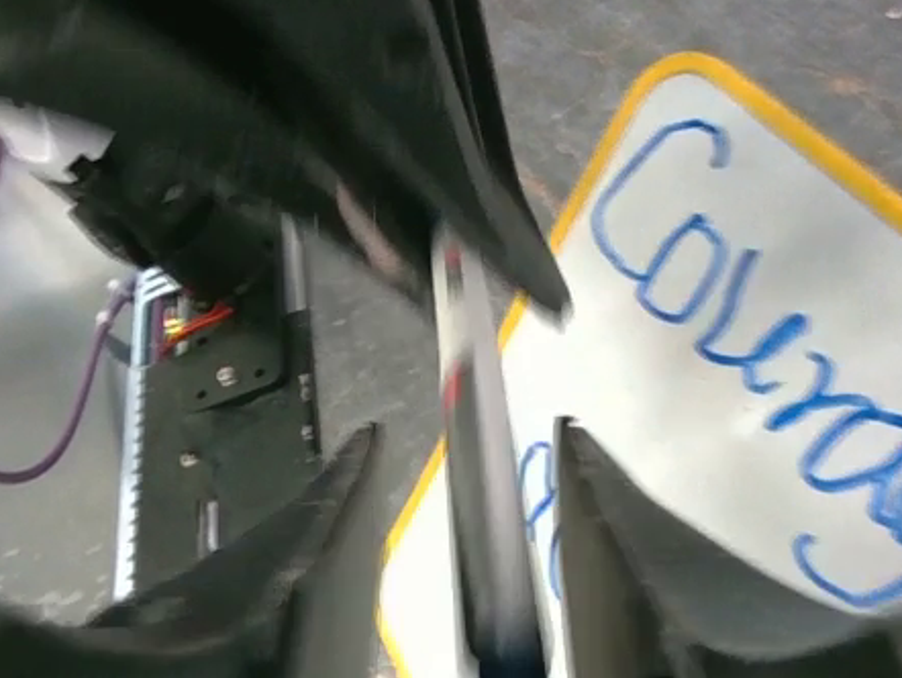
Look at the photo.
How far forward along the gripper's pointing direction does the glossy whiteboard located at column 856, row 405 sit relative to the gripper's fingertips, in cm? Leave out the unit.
4.2
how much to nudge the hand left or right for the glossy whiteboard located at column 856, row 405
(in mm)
right: 92
